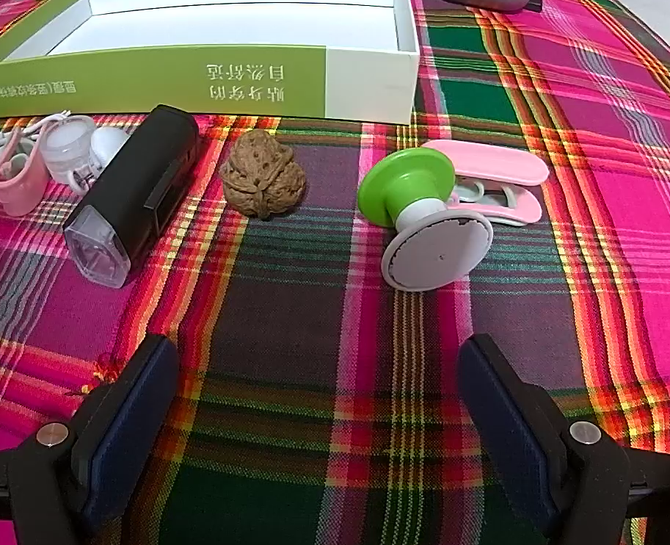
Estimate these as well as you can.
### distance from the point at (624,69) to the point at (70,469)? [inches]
Around 14.0 in, point to point.

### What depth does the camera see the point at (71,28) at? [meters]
Depth: 0.253 m.

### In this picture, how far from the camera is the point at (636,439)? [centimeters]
10.5 cm or so.

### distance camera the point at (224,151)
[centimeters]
The depth is 17.6 cm.

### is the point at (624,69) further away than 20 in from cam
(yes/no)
No

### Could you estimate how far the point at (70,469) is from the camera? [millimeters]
Roughly 66 mm from the viewpoint.

